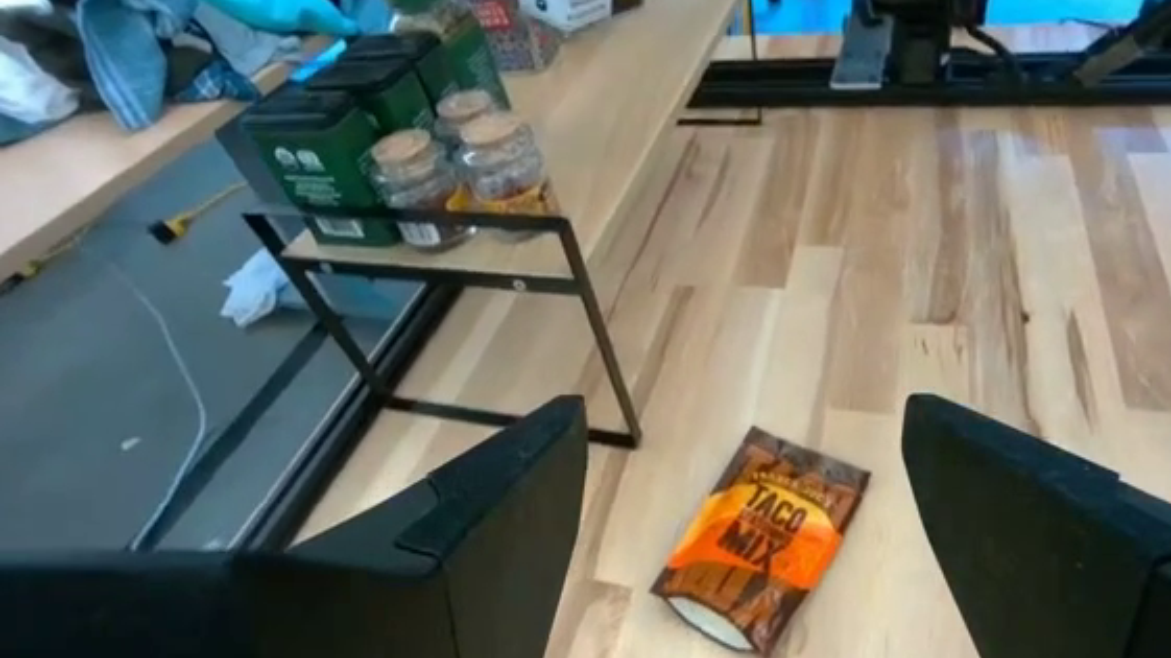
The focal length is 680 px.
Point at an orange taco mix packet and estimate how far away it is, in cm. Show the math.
Pixel: (760, 537)
Endpoints: (703, 500), (823, 577)
Size in pixels = sqrt((823 - 703)^2 + (577 - 500)^2) = 143 px
Physical size: about 7.8 cm
Distance from the camera = focal length * physical size / size in pixels = 680 * 7.8 / 143 = 37.1 cm
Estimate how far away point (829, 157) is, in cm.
65.1
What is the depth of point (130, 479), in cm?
153.7
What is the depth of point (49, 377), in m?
1.862
